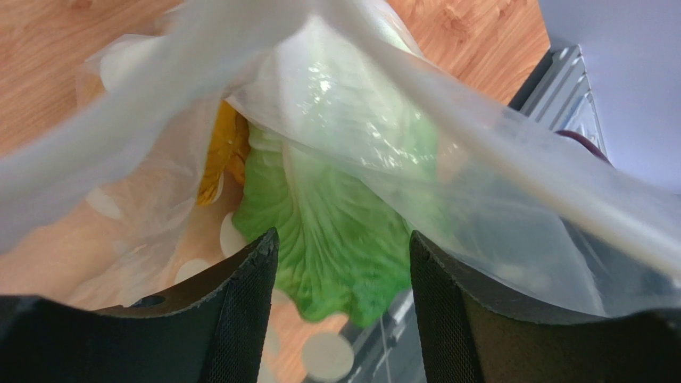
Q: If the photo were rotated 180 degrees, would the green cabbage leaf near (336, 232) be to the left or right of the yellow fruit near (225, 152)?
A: Left.
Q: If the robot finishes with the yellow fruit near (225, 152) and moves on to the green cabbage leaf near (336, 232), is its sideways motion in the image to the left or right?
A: Right.
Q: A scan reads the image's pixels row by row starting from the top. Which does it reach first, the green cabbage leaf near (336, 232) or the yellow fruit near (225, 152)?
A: The yellow fruit.
